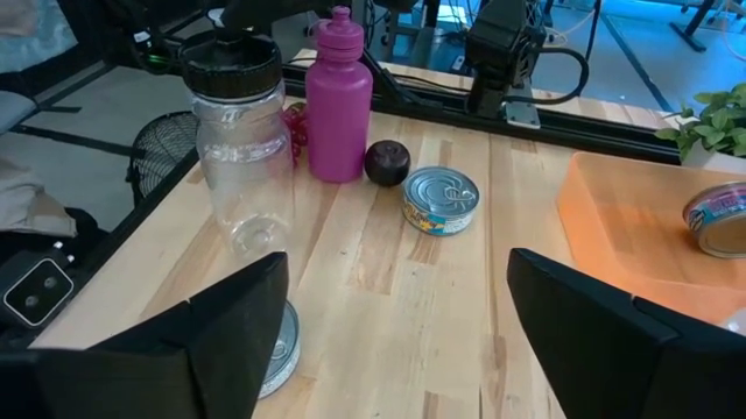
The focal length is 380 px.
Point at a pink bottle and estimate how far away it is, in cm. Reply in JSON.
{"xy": [338, 77], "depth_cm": 38.6}
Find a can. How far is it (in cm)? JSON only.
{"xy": [441, 192], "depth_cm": 42.5}
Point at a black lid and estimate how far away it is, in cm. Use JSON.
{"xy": [231, 59], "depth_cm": 24.5}
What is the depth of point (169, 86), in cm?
231.0
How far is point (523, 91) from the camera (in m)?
0.640
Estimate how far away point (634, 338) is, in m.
0.063
